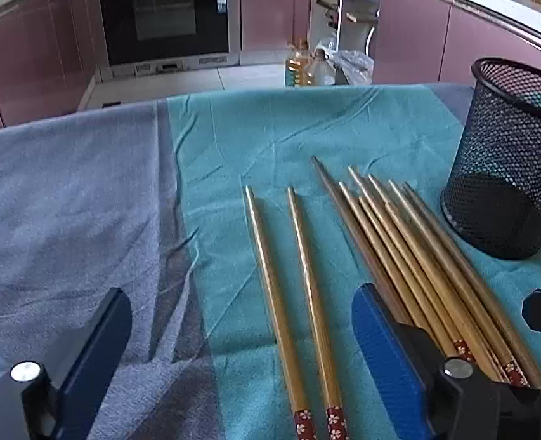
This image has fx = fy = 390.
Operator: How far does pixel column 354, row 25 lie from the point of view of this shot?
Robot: Roughly 156.9 cm.
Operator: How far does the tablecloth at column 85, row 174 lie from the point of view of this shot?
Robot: Roughly 24.8 cm.
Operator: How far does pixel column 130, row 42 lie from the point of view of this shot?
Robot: Roughly 209.2 cm.
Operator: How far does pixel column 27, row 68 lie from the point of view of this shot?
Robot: Roughly 108.7 cm.
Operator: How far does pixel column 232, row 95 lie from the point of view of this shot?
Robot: Roughly 32.0 cm.
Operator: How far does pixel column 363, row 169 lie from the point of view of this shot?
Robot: Roughly 26.8 cm.
